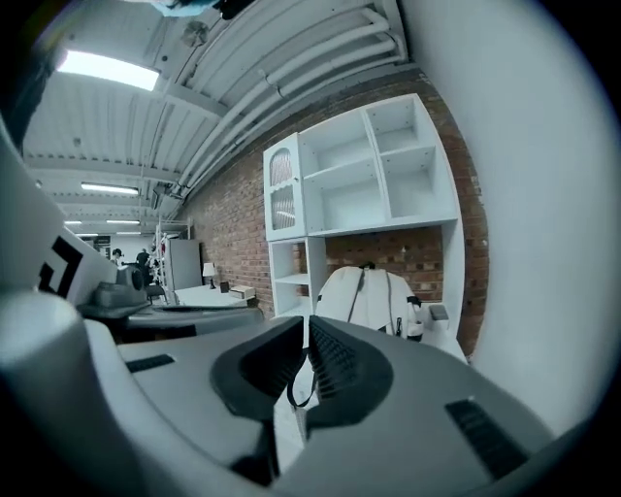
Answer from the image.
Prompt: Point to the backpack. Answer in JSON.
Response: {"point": [374, 297]}

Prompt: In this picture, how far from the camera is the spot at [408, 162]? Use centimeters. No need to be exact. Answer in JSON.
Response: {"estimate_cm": 59}

